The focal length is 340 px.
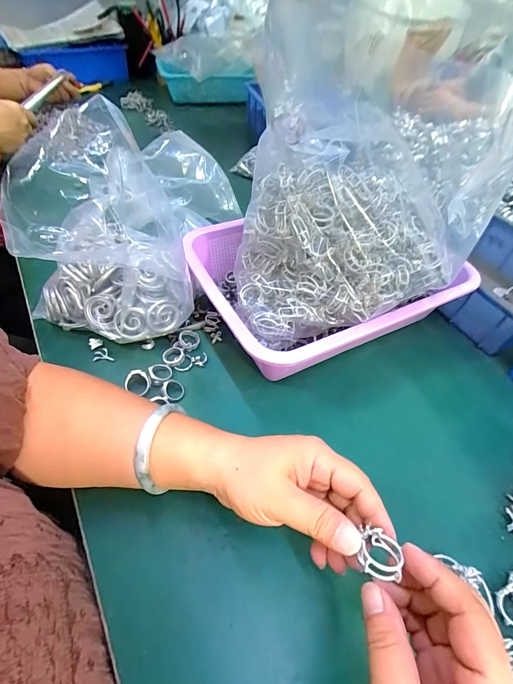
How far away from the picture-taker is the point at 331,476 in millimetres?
220

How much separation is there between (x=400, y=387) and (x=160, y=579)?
0.295 metres

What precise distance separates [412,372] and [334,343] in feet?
0.480

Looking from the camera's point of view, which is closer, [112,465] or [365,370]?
[112,465]

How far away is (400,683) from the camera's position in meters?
0.153

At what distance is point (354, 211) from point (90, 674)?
1.237 feet

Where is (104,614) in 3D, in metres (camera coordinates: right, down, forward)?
(-0.105, 0.189, 0.232)

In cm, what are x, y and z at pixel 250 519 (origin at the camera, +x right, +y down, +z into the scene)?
(-0.4, 11.5, 21.8)

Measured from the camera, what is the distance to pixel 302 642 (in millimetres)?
228

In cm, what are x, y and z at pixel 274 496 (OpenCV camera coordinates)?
(1.2, 9.7, 21.0)

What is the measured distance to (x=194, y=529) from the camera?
26.9cm

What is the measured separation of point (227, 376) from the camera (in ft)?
1.195

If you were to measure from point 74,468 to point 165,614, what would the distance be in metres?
0.121

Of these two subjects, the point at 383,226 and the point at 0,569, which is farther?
the point at 383,226

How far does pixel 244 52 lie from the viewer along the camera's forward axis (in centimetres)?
94.4

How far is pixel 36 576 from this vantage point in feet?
0.602

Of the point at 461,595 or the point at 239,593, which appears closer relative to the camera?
the point at 461,595

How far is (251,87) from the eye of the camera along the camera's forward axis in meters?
0.856

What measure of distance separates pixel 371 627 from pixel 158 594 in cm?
15.0

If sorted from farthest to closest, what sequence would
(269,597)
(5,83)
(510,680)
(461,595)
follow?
(5,83)
(269,597)
(461,595)
(510,680)

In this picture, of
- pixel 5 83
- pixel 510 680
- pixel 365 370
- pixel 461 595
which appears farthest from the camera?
pixel 5 83

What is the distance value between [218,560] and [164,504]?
0.061m

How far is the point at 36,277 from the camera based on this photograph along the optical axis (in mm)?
423
